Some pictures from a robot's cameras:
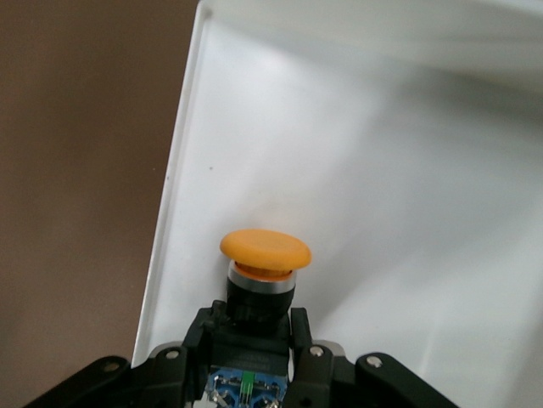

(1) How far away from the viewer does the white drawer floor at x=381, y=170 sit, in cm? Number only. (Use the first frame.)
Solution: 15.6
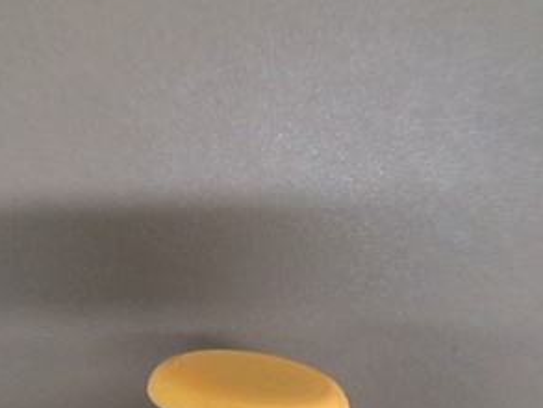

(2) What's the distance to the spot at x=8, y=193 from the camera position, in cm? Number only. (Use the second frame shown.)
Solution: 19.5
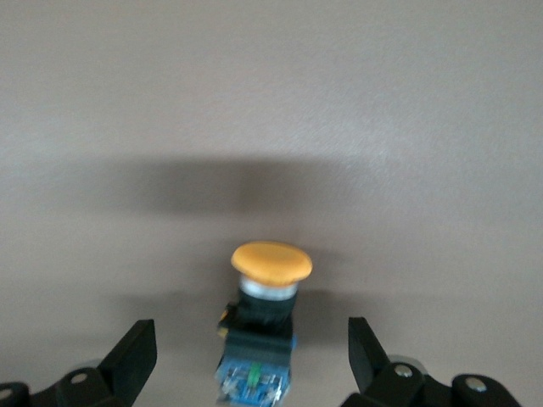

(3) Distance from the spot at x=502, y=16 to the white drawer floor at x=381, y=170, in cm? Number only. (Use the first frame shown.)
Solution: 7.3
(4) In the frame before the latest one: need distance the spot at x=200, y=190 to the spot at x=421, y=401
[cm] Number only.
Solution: 8.6
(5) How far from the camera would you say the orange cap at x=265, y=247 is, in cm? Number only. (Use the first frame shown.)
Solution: 13.5
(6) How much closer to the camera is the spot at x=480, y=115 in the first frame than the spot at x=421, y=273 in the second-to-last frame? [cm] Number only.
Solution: 4.8
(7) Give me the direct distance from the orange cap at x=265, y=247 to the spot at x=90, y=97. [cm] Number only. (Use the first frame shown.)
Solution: 32.0
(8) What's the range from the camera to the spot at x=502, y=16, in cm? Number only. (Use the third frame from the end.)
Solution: 12.4
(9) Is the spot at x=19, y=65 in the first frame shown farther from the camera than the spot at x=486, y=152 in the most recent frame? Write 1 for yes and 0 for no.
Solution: 1
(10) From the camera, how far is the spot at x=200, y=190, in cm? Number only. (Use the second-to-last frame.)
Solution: 19.7
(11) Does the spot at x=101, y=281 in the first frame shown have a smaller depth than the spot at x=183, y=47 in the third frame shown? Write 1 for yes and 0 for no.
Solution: 0
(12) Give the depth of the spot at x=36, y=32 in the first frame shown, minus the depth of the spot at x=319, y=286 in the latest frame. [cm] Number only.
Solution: 15.7
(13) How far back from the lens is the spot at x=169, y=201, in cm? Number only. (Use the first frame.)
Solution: 15.8
